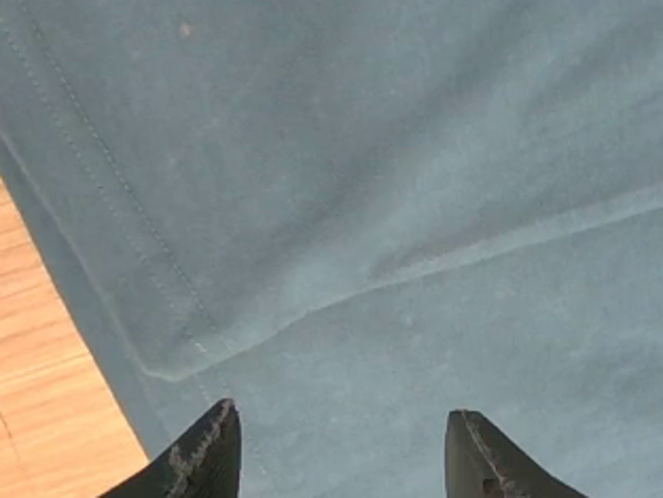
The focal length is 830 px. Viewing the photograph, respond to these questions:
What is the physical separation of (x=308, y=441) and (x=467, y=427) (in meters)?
0.125

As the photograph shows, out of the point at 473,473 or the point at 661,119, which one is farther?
the point at 661,119

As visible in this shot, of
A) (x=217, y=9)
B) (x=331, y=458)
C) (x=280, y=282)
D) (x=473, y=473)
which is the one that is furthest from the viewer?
(x=331, y=458)

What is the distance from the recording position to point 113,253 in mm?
221

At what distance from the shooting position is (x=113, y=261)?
0.730ft

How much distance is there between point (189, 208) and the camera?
0.218 metres

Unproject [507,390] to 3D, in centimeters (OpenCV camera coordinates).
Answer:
(5.2, 4.2, 23.9)

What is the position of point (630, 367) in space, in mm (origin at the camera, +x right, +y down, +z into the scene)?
(87, 35, 237)

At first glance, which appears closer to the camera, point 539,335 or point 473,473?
point 473,473

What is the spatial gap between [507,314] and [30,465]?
14.7 centimetres

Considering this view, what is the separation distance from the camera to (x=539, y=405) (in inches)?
9.50

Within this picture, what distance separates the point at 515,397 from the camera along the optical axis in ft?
0.789

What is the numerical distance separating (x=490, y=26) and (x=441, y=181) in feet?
0.129

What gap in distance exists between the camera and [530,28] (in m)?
0.203

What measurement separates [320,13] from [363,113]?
0.084 feet

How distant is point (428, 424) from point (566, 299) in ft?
0.180

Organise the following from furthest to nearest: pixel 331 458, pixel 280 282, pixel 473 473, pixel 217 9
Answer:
pixel 331 458 → pixel 280 282 → pixel 217 9 → pixel 473 473

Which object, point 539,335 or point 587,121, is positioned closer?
point 587,121

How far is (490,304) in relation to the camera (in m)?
0.229

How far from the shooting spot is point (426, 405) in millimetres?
241

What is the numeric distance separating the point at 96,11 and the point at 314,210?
0.229 feet

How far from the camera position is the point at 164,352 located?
0.232 metres

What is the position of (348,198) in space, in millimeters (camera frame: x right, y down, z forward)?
(5, -13, 217)
